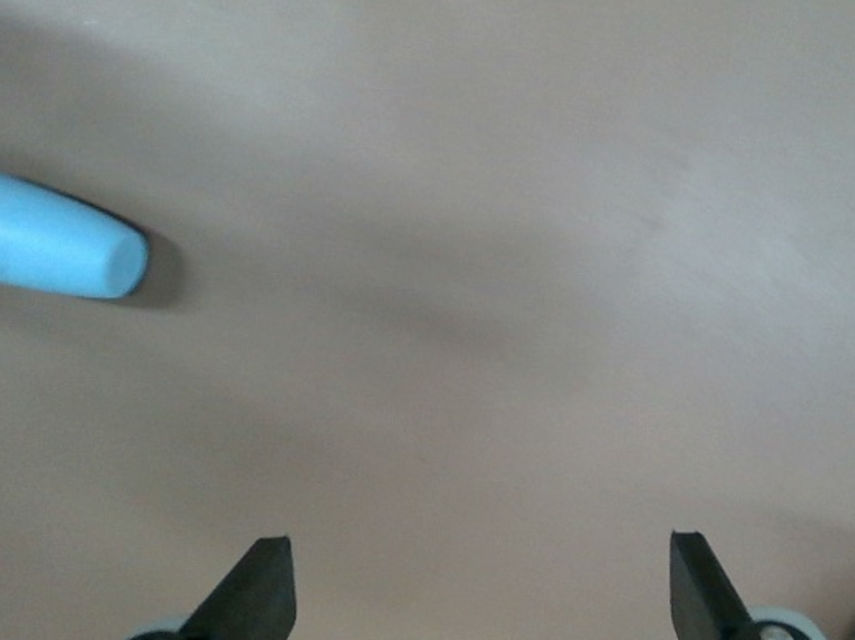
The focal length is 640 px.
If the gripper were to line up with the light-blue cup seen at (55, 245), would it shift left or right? Left.
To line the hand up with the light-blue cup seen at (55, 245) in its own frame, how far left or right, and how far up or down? Left 0.310 meters; up 0.072 meters.
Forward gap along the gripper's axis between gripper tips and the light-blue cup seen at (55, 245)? 0.286 meters.
